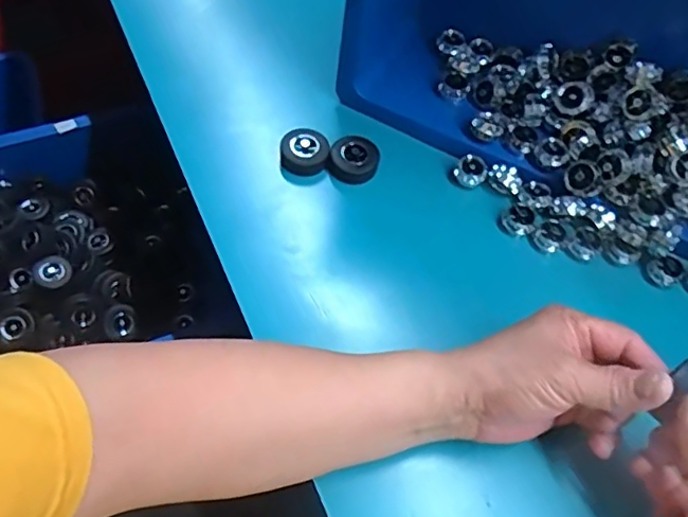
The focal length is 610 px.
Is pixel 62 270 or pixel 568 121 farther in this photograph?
pixel 62 270

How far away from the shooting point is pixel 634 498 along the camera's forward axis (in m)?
0.342

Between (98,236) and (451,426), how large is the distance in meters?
0.488

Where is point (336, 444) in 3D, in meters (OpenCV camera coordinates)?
(-0.004, 0.101, 0.330)

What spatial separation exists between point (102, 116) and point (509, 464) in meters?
0.590

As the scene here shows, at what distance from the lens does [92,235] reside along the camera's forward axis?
2.207 ft

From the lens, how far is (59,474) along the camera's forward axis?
270mm

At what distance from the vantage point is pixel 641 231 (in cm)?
44.3

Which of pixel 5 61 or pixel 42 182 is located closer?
pixel 42 182

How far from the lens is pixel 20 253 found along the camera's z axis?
2.060 ft

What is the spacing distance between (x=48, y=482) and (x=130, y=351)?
0.250 ft

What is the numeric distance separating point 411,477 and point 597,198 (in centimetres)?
25.1

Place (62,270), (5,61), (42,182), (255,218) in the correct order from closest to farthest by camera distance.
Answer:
1. (255,218)
2. (62,270)
3. (42,182)
4. (5,61)

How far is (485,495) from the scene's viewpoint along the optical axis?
35.2cm

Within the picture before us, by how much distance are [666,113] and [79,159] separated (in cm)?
61.5

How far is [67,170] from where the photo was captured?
722 millimetres

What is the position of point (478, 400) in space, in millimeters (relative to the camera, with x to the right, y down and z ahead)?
(73, 77, 328)

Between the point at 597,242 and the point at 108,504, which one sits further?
the point at 597,242

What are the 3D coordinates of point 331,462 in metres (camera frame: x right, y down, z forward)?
(-0.007, 0.113, 0.339)

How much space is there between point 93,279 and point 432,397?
0.446 meters

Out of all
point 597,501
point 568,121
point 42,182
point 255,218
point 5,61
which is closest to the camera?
point 597,501

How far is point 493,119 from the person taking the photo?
0.479 meters

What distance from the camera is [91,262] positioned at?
655 mm
